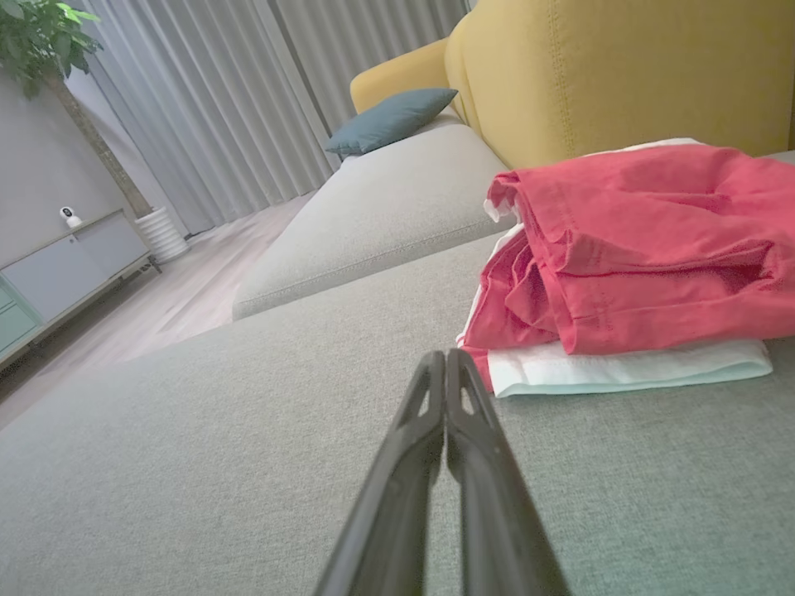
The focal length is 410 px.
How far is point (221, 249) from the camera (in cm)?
288.9
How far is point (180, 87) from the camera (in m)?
3.272
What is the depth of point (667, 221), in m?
0.189
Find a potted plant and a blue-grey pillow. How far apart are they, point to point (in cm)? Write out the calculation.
Potted plant: at (17, 36), depth ≈ 233.1 cm
Blue-grey pillow: at (391, 119), depth ≈ 158.6 cm
Gap in the image plane ≈ 262.7 cm
Depth gap = 233.1 - 158.6 = 74.5 cm
Total distance = √(gap in the image plane² + depth gap²) = √(262.7² + 74.5²) = 273.1 cm
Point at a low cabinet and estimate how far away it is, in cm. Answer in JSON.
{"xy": [10, 289], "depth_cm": 191.3}
